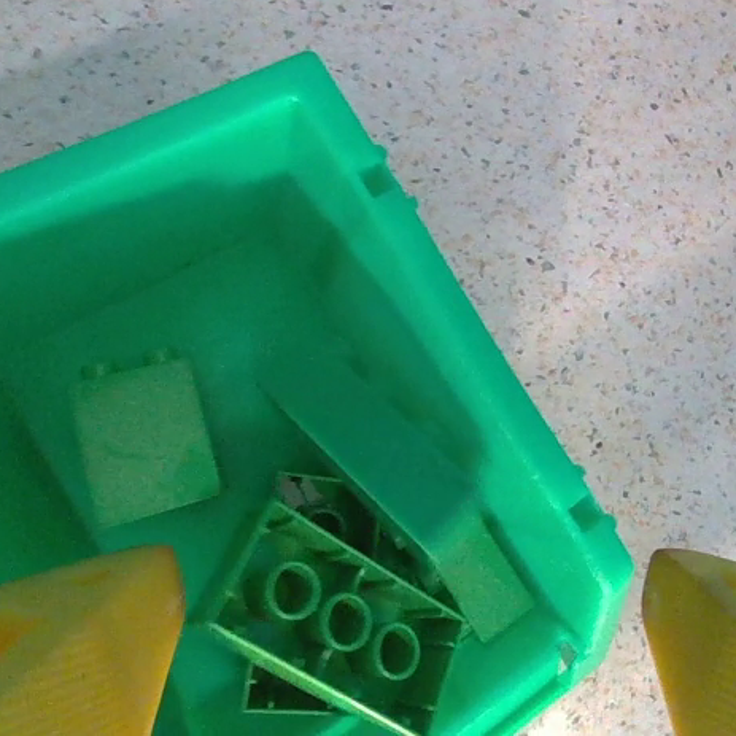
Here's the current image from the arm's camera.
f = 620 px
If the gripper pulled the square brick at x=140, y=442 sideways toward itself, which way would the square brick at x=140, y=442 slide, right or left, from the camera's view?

right

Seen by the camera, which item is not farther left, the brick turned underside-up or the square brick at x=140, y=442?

the brick turned underside-up

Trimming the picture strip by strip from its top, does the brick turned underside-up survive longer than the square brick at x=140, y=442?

yes

